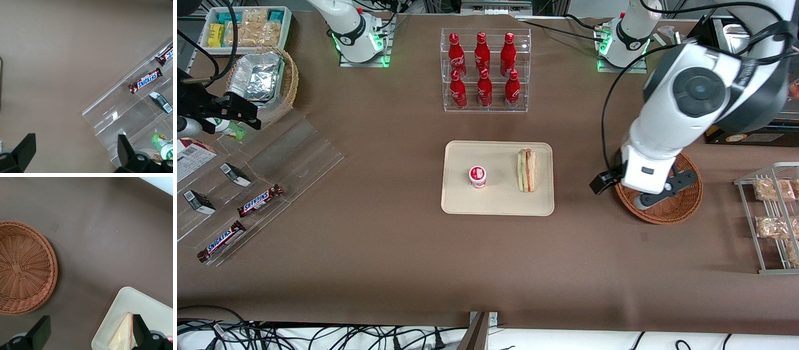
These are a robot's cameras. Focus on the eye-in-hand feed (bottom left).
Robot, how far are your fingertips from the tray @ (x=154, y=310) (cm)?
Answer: About 40.1cm.
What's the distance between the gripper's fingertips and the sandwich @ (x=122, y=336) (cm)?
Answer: About 40.0cm.
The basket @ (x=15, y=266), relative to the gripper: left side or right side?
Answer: Left.
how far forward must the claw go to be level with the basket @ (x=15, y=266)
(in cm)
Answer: About 31.4cm.
